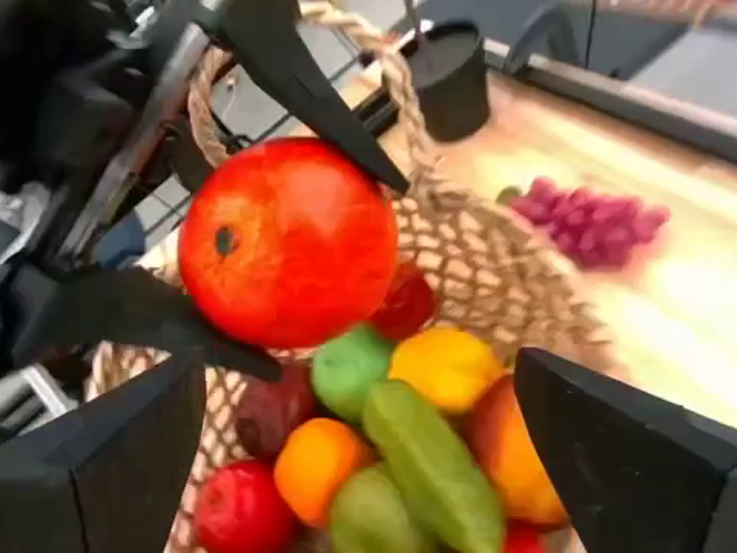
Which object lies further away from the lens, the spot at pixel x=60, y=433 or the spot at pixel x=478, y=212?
The spot at pixel x=478, y=212 is further away.
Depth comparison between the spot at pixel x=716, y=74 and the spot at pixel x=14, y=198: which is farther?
The spot at pixel x=716, y=74 is further.
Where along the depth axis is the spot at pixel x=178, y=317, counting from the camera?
Roughly 16 cm.
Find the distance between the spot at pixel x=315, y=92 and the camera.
16 cm or so.
